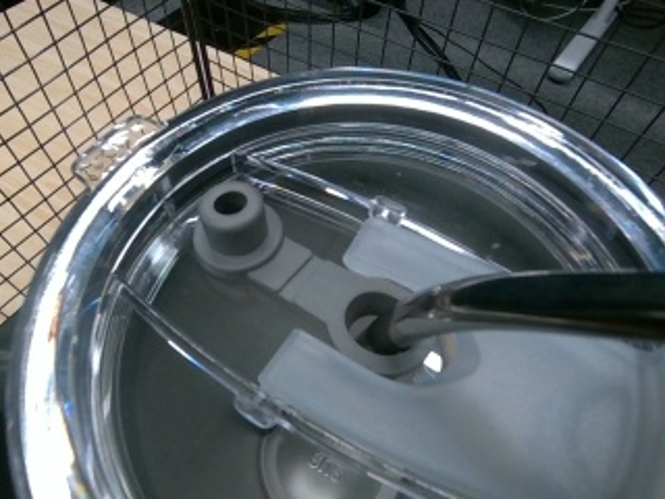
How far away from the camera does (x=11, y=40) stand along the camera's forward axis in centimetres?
37.2

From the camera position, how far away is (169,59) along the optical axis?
1.201 ft

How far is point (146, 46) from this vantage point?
1.230ft

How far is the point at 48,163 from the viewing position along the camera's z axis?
1.001 feet

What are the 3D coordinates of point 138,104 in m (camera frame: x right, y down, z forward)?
(-0.148, -0.110, 0.336)

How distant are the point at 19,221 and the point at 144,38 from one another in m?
0.20

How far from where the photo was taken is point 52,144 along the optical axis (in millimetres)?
312

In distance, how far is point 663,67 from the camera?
55.02 inches

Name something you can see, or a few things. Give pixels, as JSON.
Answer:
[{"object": "grey stopper", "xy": [233, 223]}, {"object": "metal straw", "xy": [597, 302]}]

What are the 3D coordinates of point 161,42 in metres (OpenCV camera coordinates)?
(-0.147, -0.177, 0.378)

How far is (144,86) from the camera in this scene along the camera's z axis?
35.5 cm

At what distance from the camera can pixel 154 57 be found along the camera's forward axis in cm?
37.0
